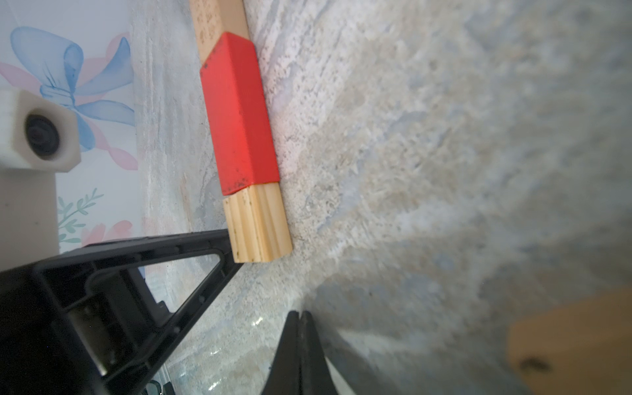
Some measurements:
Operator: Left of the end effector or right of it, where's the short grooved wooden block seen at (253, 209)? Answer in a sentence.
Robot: To line up with the short grooved wooden block seen at (253, 209), the gripper must shift left.
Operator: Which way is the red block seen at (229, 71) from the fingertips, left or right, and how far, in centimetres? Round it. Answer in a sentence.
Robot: Lining my fingers up with the red block seen at (229, 71) takes a sideways move of 3 centimetres to the left.
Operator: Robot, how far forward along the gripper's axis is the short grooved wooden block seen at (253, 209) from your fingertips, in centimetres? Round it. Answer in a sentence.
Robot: The gripper's remaining advance to be level with the short grooved wooden block seen at (253, 209) is 2 centimetres.
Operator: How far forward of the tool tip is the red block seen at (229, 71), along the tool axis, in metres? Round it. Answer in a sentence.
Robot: The remaining forward travel before the fingers are even with the red block seen at (229, 71) is 0.04 metres.
